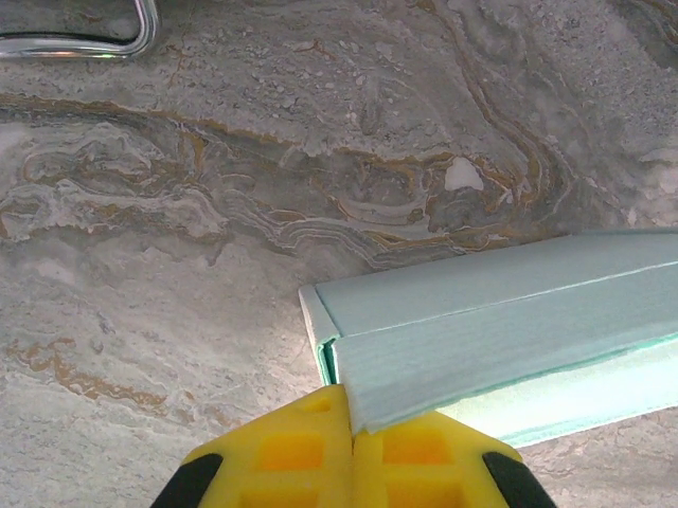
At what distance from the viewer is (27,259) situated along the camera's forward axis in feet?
0.604

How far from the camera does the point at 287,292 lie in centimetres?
20.3

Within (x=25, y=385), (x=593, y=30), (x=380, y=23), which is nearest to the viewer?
(x=25, y=385)

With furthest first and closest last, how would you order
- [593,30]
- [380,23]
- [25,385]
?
[593,30]
[380,23]
[25,385]

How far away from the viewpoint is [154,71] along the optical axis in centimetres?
19.4

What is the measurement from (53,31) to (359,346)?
0.201 meters

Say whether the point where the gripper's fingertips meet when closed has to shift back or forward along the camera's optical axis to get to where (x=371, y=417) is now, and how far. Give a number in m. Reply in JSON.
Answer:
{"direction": "back", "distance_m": 0.020}

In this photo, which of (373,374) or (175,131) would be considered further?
(175,131)

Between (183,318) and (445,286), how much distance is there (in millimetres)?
122

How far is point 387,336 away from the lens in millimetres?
106

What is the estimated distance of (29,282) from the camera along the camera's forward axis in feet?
0.605

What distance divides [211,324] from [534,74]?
0.215 m

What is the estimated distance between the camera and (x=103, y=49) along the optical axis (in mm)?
181

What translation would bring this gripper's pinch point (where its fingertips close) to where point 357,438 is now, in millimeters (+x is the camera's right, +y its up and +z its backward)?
(1, 5, 25)

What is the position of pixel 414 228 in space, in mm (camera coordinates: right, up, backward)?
(36, 14, -214)

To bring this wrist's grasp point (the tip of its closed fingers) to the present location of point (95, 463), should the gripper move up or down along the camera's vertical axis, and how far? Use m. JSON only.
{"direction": "down", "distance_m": 0.061}

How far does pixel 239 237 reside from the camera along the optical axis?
0.655 feet

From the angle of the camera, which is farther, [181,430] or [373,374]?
[181,430]

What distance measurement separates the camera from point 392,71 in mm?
213

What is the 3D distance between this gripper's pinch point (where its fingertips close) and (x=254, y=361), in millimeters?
117

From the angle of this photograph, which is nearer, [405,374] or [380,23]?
[405,374]

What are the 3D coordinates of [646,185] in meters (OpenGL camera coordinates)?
(0.174, 0.040, -0.237)

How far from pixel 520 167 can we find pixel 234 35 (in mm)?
162

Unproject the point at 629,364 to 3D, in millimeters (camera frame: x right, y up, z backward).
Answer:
(66, -25, -94)

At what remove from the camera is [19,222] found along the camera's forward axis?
0.184 metres

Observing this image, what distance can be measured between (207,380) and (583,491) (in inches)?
8.39

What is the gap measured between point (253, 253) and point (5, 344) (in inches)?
4.55
